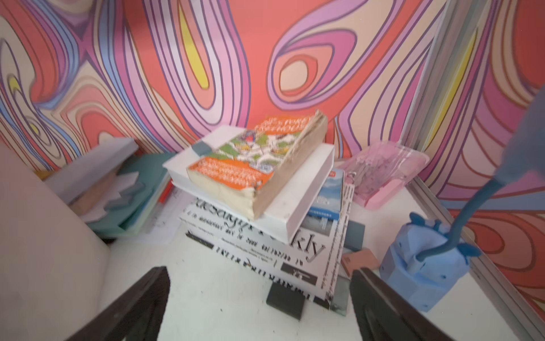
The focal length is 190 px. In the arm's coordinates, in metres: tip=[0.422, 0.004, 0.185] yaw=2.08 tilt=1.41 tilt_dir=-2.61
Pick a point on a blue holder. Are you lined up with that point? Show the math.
Blue holder: pixel (424, 265)
Where the gripper would land if lowered straight down: below the picture
Gap right in the picture ≈ 0.146 m
Gap up in the picture ≈ 0.054 m
Picture right, in the arm's axes = (cos(yaw), sin(yaw)) = (cos(2.08), sin(2.08)) = (-0.487, 0.873)
Picture up, in the arm's axes = (-sin(yaw), cos(yaw)) = (-0.873, -0.487)
Move = gap right × picture right + gap up × picture up = 0.146 × (-0.487, 0.873) + 0.054 × (-0.873, -0.487) = (-0.118, 0.101) m
Target = tip + move = (0.422, 0.004) + (-0.118, 0.101) = (0.304, 0.105) m
Distance to move = √((-0.118)² + 0.101²) = 0.155 m
Lined up (within 0.02 m)? 0.155 ≥ 0.02, so no
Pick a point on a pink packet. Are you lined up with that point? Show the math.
Pink packet: pixel (383, 171)
Where the gripper would land if lowered straight down: below the picture
Gap right in the picture ≈ 0.224 m
Gap up in the picture ≈ 0.266 m
Picture right, in the arm's axes = (cos(yaw), sin(yaw)) = (cos(2.08), sin(2.08)) = (-0.487, 0.873)
Picture up, in the arm's axes = (-sin(yaw), cos(yaw)) = (-0.873, -0.487)
Move = gap right × picture right + gap up × picture up = 0.224 × (-0.487, 0.873) + 0.266 × (-0.873, -0.487) = (-0.341, 0.066) m
Target = tip + move = (0.422, 0.004) + (-0.341, 0.066) = (0.081, 0.070) m
Distance to move = √((-0.341)² + 0.066²) = 0.347 m
Lined up (within 0.02 m)? 0.347 ≥ 0.02, so no
